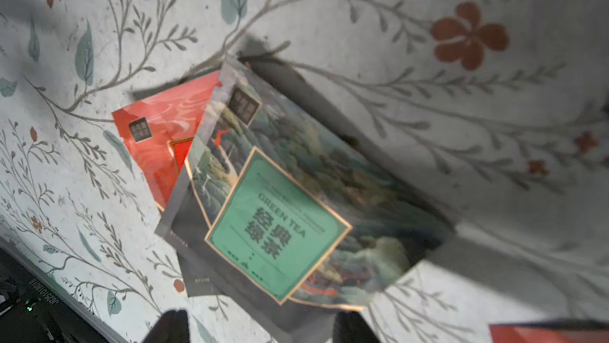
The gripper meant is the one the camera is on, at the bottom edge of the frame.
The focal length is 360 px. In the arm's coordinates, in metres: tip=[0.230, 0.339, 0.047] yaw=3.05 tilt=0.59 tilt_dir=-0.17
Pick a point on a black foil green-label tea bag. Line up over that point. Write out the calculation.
Black foil green-label tea bag: at (278, 226)
Spot straight below the gripper: (315, 260)
Error right in the image ~ -0.014 m
Error up in the image ~ 0.008 m
Image right, in the arm's axes = (cos(yaw), sin(yaw)) = (cos(3.05), sin(3.05)) = (-0.996, 0.091)
Image up, in the arm's axes = (-sin(yaw), cos(yaw)) = (-0.091, -0.996)
Move = error right * image right + error up * image up = -0.014 * (-0.996, 0.091) + 0.008 * (-0.091, -0.996) = (0.013, -0.009) m
Target = tip + move = (0.230, 0.339) + (0.013, -0.009) = (0.243, 0.330) m
Length of the move = sqrt(0.013**2 + (-0.009)**2) = 0.016 m
Already lined up (within 0.02 m)? 0.016 < 0.02, so yes
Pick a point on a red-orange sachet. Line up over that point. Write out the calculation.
Red-orange sachet: at (159, 139)
Spot straight below the gripper: (315, 260)
Error right in the image ~ -0.073 m
Error up in the image ~ 0.020 m
Image right, in the arm's axes = (cos(yaw), sin(yaw)) = (cos(3.05), sin(3.05)) = (-0.996, 0.091)
Image up, in the arm's axes = (-sin(yaw), cos(yaw)) = (-0.091, -0.996)
Move = error right * image right + error up * image up = -0.073 * (-0.996, 0.091) + 0.020 * (-0.091, -0.996) = (0.071, -0.027) m
Target = tip + move = (0.230, 0.339) + (0.071, -0.027) = (0.301, 0.312) m
Length of the move = sqrt(0.071**2 + (-0.027)**2) = 0.076 m
Already lined up (within 0.02 m)? 0.076 >= 0.02, so no
